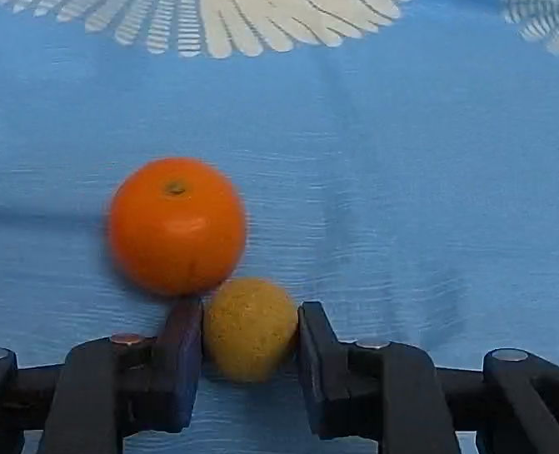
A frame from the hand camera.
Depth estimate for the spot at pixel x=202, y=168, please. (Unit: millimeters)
169 mm.
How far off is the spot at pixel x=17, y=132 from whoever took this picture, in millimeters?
It's roughly 206 mm from the lens.
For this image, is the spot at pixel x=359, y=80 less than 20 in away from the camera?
yes
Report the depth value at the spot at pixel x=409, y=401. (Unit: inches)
Somewhere near 3.3 in.
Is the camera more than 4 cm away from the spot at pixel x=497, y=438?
yes
